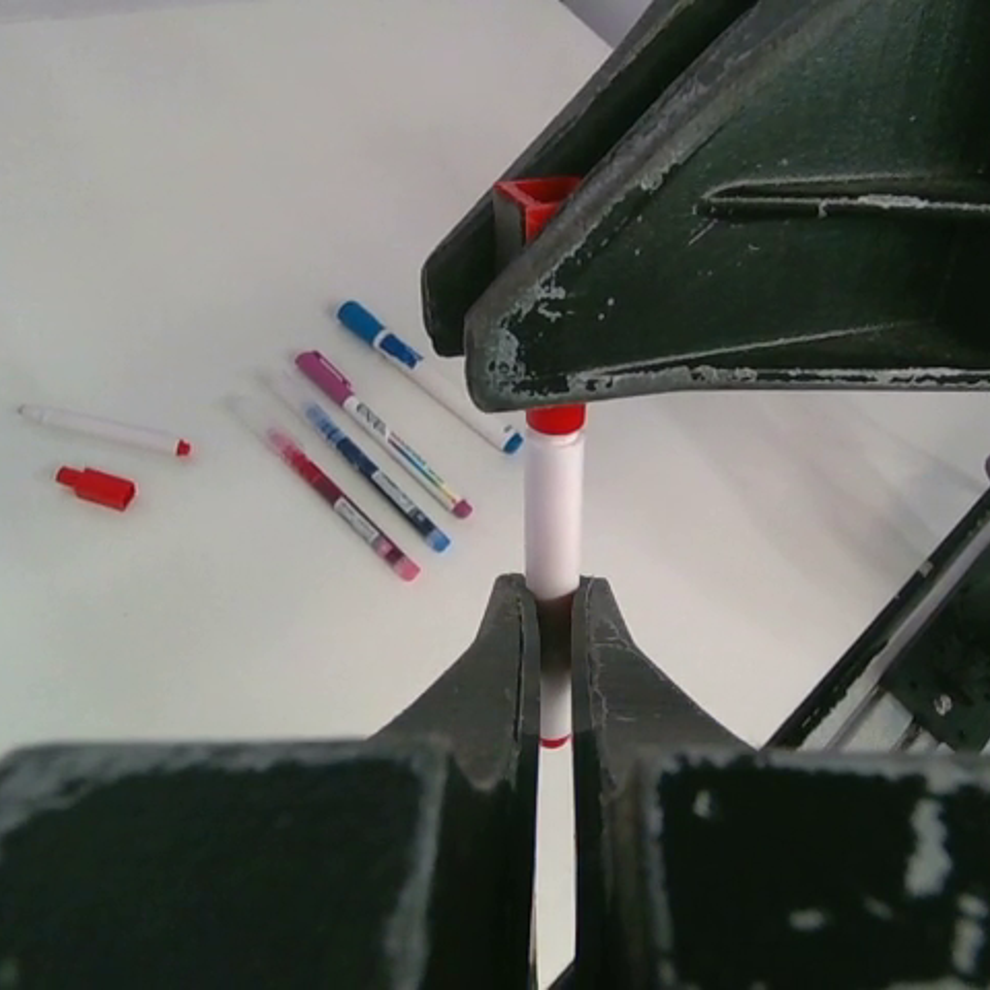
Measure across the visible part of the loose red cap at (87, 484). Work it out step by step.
Physical span ≈ 3.9 cm
Endpoints: (54, 475), (136, 498)
Span in pixels = √((136 − 54)² + (498 − 475)²) = 85 px
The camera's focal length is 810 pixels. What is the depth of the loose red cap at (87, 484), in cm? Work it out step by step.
Distance = focal length × physical span / span in pixels = 810 × 3.9 / 85 = 37.2 cm
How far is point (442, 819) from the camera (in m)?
0.040
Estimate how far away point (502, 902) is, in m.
0.062
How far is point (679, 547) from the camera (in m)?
0.503
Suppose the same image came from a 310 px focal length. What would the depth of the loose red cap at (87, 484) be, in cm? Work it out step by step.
Distance = focal length × physical span / span in pixels = 310 × 3.9 / 85 = 14.2 cm
